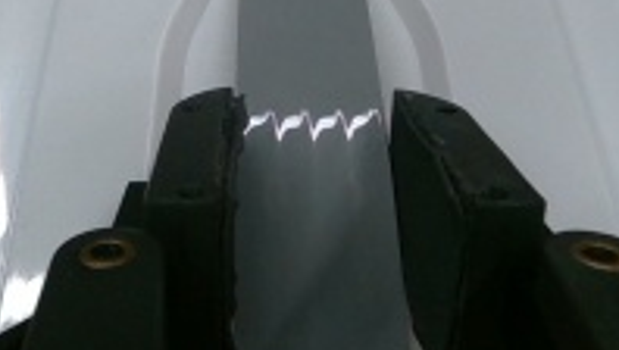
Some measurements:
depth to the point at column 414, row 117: 9.5 centimetres.
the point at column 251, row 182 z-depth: 10.0 centimetres.
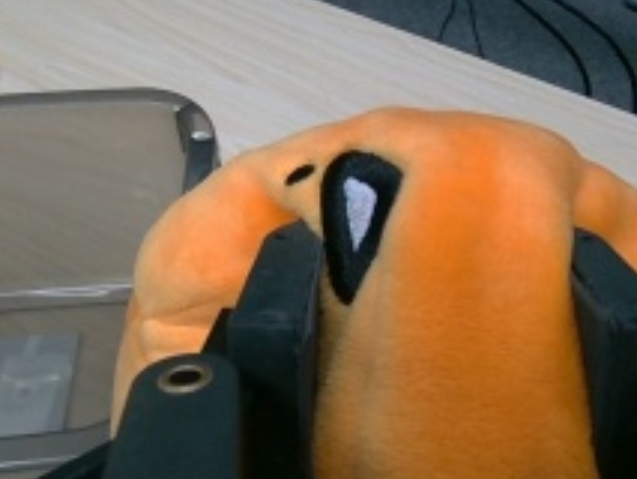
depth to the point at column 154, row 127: 29.8 centimetres.
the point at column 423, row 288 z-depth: 7.9 centimetres.
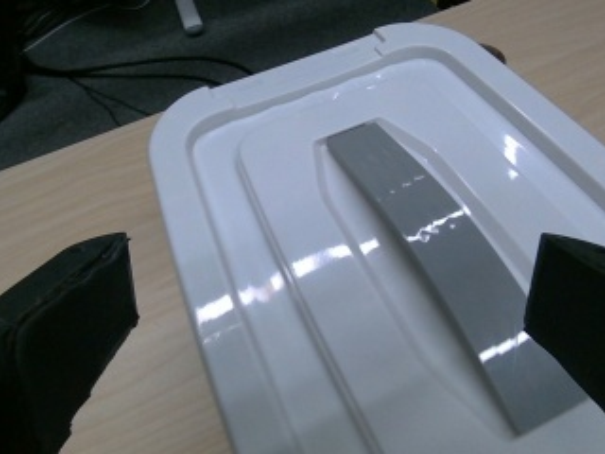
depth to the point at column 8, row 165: 122.5 centimetres.
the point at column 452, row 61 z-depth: 20.9 centimetres.
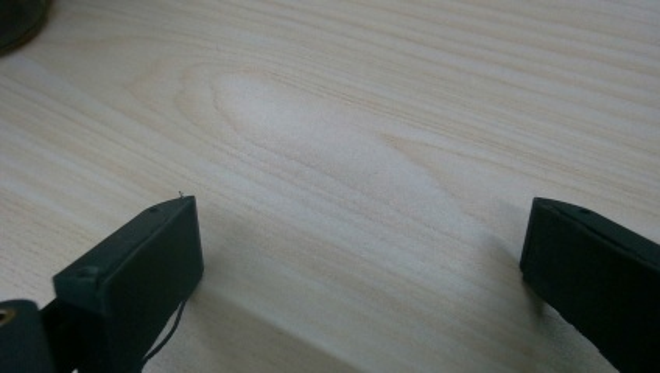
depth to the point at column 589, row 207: 10.6 centimetres.
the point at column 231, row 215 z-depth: 10.6 centimetres.
